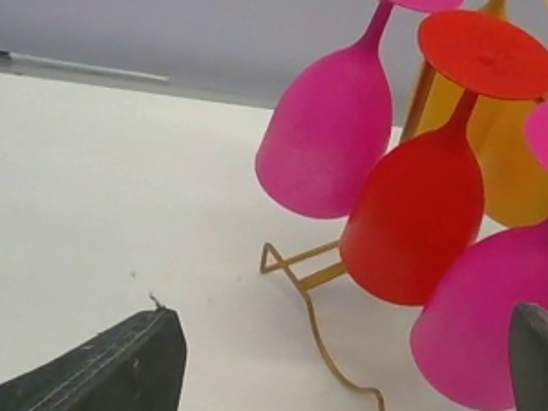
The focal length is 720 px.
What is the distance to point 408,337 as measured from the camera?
2.068 feet

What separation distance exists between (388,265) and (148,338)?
0.308 metres

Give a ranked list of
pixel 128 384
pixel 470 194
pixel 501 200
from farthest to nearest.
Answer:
pixel 501 200 > pixel 470 194 > pixel 128 384

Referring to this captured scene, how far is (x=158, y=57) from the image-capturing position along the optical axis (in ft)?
2.689

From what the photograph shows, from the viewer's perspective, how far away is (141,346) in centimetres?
12.2

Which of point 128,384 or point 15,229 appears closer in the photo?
point 128,384

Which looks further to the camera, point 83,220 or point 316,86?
point 83,220

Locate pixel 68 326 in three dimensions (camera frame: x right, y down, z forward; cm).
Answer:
(-16.4, 9.8, 60.1)

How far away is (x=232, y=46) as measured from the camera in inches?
31.61

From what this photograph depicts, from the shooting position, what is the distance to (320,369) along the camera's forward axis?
1.967 ft

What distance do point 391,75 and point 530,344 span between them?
0.728 meters

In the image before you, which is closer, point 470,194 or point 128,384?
point 128,384

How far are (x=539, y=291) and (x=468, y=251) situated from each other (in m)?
0.048

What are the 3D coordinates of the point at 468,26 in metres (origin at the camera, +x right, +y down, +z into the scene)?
(0.100, -0.092, 0.362)

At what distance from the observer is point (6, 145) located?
2.383ft

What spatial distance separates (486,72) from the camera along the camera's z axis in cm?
33.8

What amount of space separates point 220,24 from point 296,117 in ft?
1.213

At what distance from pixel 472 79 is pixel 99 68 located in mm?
578

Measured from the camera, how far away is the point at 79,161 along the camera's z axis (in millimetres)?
723

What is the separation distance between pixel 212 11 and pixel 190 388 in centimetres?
39.9

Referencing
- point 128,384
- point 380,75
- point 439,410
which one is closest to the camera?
point 128,384

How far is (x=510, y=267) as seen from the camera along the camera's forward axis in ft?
1.176

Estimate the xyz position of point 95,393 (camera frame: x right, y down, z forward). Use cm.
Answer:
(-2.5, 2.6, 10.3)
